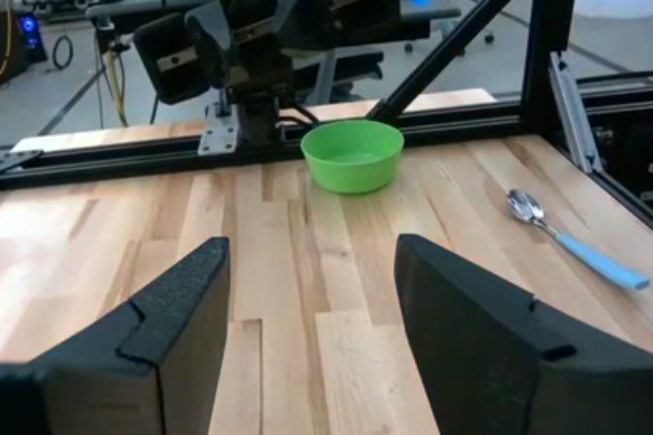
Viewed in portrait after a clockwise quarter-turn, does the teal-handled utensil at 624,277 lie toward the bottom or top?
bottom
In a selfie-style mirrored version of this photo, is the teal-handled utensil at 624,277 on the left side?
yes
